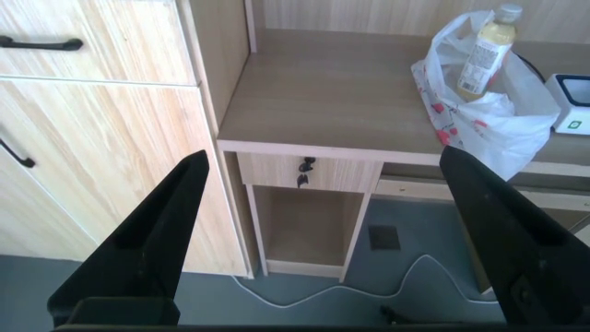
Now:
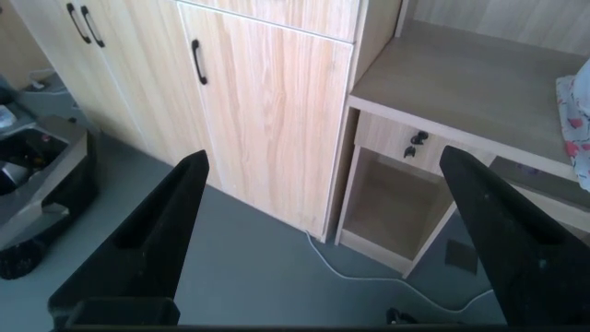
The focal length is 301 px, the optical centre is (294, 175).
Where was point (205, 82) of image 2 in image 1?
[31, 164]
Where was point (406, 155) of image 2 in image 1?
[299, 183]
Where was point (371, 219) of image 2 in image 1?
[292, 237]
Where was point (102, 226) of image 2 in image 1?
out of view
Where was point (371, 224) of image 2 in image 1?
[294, 243]
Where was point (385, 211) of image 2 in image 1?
[303, 224]
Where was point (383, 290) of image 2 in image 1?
[326, 303]
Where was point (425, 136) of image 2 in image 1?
[312, 160]
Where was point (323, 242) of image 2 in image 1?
[251, 278]
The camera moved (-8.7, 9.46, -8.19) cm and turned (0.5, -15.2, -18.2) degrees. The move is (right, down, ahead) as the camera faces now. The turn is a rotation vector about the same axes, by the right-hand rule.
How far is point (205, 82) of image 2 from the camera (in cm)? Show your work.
Match in image 1: (31, 164)
Lens distortion: small
Corrected for the turn = (31, 164) rotated by (-0.5, 15.2, 18.2) degrees = (159, 111)
Parallax in x = 159 - 205 = -46 px
Pixels from centre = 159 - 294 = -135 px
Depth = (focal length * move right - pixels from centre * move ahead) / parallax = (301 * (-8.7) - (-135) * (-8.19)) / (-46) = (-2618.7 - 1105.65) / (-46) = -3724.35 / (-46) = 81.0 cm
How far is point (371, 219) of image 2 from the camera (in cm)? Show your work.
Match in image 1: (292, 237)
Lens distortion: small
Corrected for the turn = (292, 237) rotated by (-0.5, 15.2, 18.2) degrees = (352, 250)
Parallax in y = 250 - 219 = 31 px
Pixels from centre = 250 - 175 = 75 px
Depth = (focal length * move down - pixels from centre * move ahead) / parallax = (301 * 9.46 - 75 * (-8.19)) / 31 = (2847.46 - (-614.25)) / 31 = 3461.71 / 31 = 111.7 cm
